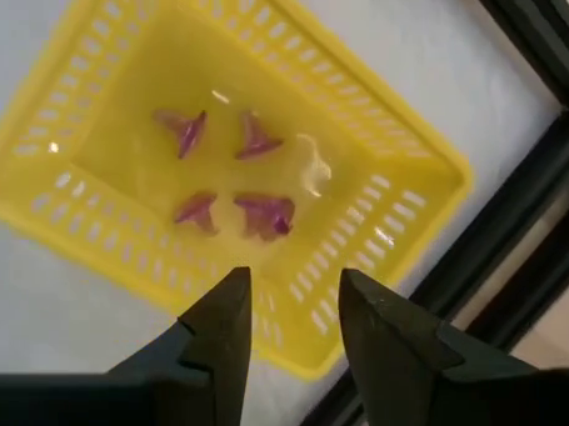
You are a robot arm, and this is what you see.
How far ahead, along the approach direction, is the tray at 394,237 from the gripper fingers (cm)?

6.8

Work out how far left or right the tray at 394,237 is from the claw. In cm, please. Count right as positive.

4.5

